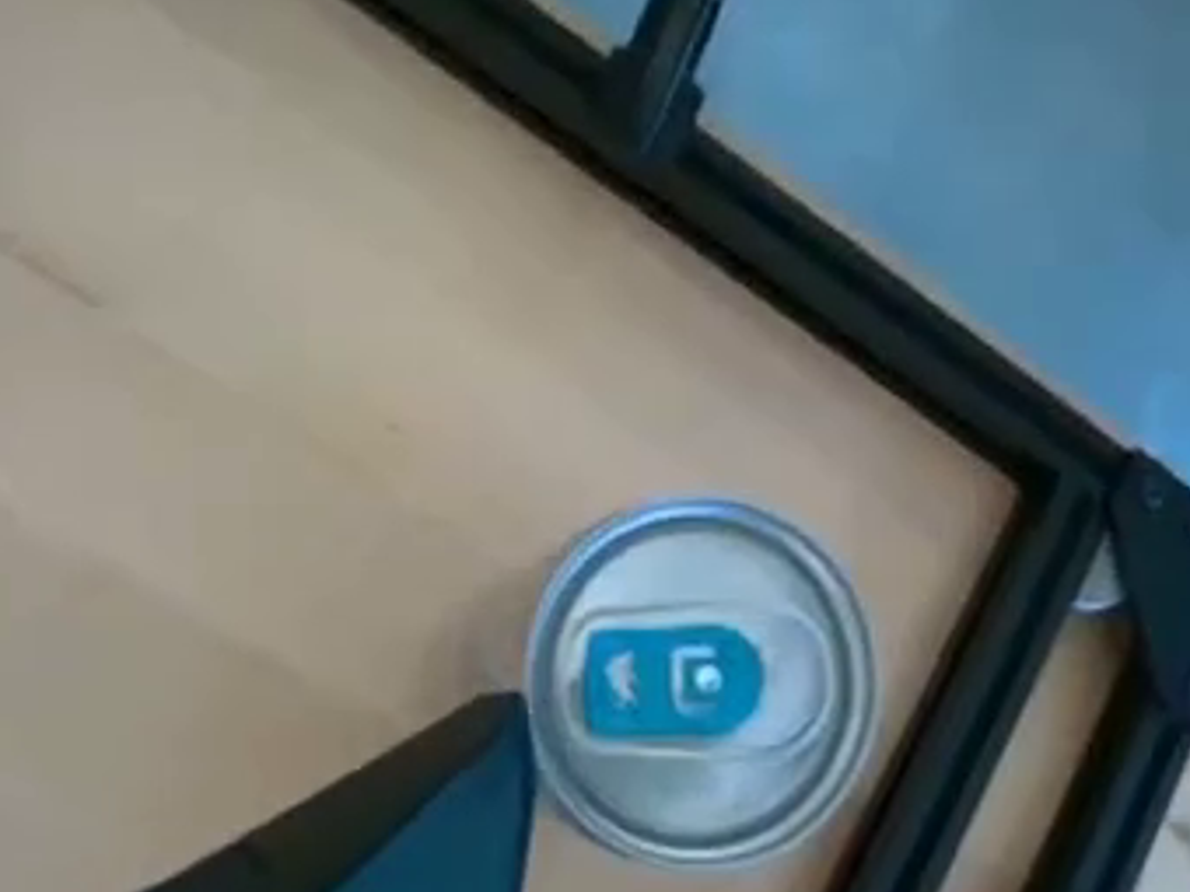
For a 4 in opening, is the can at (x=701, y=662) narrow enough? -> yes
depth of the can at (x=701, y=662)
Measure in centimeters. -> 16.1 cm
